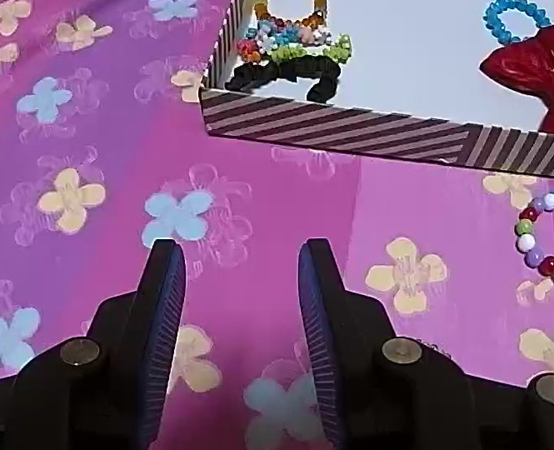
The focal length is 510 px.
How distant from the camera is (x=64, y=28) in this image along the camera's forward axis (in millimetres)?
344

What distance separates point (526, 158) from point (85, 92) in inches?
11.06

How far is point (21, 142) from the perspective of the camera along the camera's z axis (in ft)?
0.96

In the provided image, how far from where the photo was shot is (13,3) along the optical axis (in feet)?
1.15

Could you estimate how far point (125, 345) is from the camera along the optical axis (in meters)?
0.09

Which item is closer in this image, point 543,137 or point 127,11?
point 543,137

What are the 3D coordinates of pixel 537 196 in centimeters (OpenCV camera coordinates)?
(14.8, -1.0, 26.6)

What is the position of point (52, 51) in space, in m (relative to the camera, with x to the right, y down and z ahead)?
(-0.167, -0.124, 0.336)

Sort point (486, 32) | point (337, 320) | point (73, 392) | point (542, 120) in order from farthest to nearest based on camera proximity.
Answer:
point (486, 32) → point (542, 120) → point (337, 320) → point (73, 392)

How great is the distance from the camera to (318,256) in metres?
0.12

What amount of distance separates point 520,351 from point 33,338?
9.32 inches

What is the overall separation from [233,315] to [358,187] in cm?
9.8

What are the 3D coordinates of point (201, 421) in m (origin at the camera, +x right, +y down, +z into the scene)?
(-0.032, 0.088, 0.215)

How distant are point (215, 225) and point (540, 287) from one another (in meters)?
0.18

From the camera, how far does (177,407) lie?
0.22m

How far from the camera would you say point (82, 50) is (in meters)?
0.34

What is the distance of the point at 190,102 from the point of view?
31.3cm

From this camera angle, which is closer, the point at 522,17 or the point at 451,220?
the point at 451,220

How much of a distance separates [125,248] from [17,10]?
9.47 inches

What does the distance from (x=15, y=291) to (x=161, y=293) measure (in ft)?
0.59

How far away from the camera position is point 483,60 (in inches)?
13.06

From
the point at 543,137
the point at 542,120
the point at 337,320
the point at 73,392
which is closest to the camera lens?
the point at 73,392

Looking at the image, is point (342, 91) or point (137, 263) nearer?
point (137, 263)
